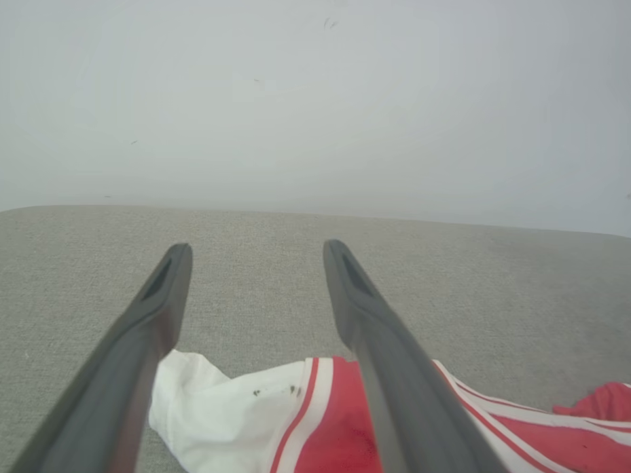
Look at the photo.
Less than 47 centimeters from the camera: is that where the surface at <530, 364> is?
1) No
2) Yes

2

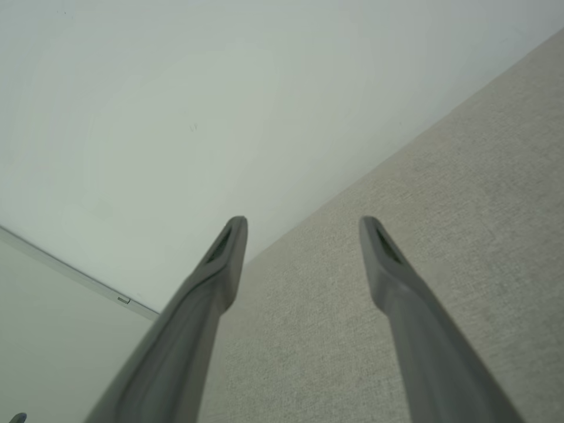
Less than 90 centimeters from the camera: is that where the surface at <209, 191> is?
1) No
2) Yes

2

